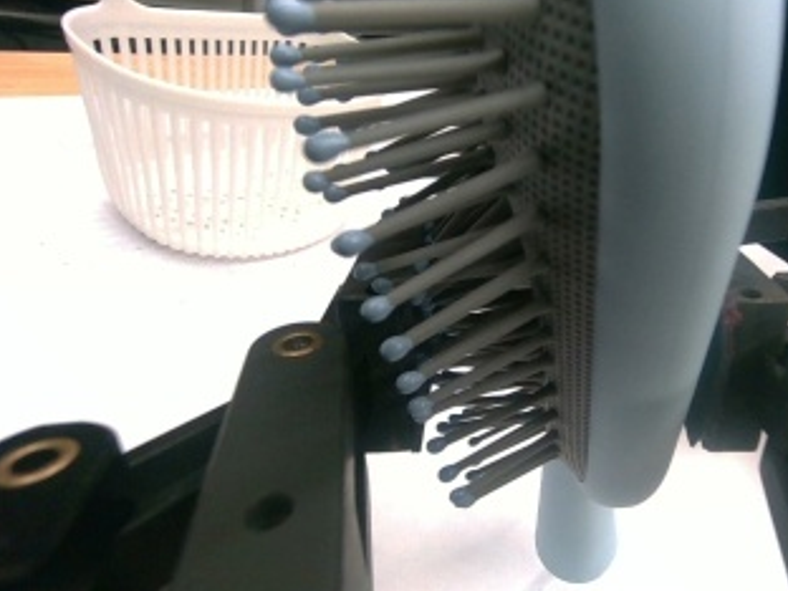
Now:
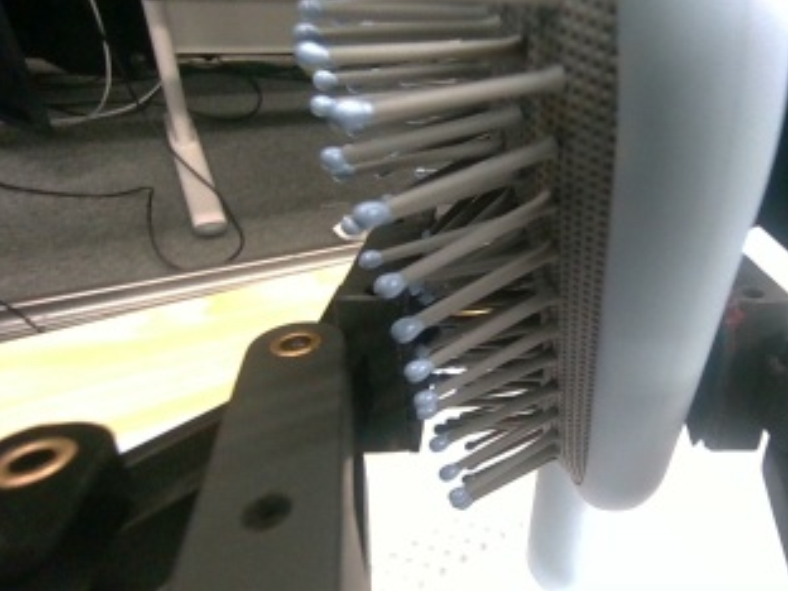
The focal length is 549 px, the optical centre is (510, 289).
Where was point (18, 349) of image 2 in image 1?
out of view
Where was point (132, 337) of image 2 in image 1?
out of view
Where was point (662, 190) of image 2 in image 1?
moved
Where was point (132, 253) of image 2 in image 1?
out of view
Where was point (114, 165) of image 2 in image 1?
out of view
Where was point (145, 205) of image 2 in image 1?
out of view
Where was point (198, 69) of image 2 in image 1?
out of view
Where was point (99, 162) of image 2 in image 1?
out of view
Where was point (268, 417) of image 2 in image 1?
on the gripper
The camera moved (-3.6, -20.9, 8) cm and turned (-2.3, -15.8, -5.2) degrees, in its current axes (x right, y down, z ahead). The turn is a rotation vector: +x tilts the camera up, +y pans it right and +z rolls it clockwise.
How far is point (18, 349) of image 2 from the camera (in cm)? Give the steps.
In image 1: out of view, so can't triangulate
Estimated depth ≈ 31.2 cm
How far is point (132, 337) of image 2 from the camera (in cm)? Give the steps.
In image 1: out of view, so can't triangulate
Estimated depth ≈ 33.3 cm
